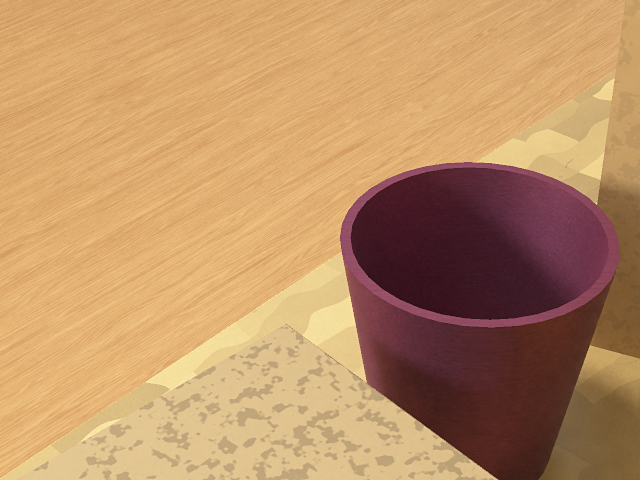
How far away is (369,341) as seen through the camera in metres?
0.34

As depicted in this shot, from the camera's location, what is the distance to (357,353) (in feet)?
1.40

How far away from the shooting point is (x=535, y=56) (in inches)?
82.34

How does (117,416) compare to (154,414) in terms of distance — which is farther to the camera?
(117,416)

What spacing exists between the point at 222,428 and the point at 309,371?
2.9 centimetres

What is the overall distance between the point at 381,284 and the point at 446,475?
0.331 feet

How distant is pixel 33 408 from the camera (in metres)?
1.43

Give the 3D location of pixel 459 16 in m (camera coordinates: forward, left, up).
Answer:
(2.218, -0.250, 0.401)

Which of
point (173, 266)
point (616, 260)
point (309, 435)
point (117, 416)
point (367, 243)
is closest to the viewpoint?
point (309, 435)

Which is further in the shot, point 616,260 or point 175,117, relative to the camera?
point 175,117

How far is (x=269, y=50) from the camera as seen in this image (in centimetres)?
212.7

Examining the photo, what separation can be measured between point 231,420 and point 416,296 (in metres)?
0.11

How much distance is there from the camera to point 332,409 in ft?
0.99

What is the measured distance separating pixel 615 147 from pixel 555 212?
0.03 metres

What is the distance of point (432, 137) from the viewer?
1888 mm

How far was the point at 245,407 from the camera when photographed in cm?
30.3

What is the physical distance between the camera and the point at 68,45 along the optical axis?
215.5 cm

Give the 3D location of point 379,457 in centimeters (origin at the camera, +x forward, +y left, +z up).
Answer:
(28.9, -1.4, -5.1)

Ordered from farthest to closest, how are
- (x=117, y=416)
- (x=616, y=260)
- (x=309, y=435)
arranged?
(x=117, y=416) → (x=616, y=260) → (x=309, y=435)

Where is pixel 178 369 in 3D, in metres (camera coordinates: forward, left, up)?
(0.421, 0.048, -0.044)

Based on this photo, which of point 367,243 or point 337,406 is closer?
point 337,406

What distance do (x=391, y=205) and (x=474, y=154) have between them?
4.914 feet

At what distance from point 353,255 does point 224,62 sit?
1.79 metres
